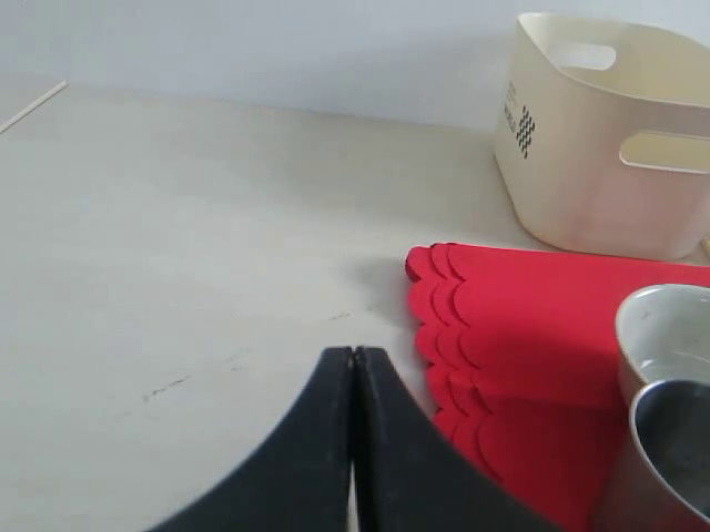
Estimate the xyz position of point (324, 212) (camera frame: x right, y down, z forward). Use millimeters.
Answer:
(-26, -26, 489)

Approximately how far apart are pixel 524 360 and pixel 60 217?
0.37m

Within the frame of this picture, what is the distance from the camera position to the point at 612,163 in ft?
1.34

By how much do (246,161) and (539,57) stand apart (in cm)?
28.8

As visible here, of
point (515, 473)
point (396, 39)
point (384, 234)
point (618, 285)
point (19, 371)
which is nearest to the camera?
point (515, 473)

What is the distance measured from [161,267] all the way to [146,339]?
0.07 m

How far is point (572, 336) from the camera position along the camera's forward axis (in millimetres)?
375

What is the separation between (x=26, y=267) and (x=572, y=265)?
0.41 meters

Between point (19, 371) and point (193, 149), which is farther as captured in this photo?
point (193, 149)

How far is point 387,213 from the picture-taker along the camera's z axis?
0.50 m

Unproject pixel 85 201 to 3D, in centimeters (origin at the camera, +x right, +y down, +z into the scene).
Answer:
(-22.7, -3.4, 46.9)

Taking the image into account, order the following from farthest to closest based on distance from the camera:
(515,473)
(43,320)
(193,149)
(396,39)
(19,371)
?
(396,39) > (193,149) > (43,320) > (19,371) > (515,473)

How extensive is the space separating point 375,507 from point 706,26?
0.69m

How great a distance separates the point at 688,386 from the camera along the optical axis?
252mm

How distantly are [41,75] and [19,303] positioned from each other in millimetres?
415

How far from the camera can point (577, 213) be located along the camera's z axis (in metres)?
0.44

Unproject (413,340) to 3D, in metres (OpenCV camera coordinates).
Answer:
(0.041, 0.067, 0.369)

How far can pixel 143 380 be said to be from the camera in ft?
1.06

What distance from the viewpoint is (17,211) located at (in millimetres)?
449

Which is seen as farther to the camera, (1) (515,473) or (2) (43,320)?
(2) (43,320)

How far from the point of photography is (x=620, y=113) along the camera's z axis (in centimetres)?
38.6

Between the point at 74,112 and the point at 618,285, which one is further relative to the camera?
the point at 74,112

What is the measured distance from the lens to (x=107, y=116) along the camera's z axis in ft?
1.98
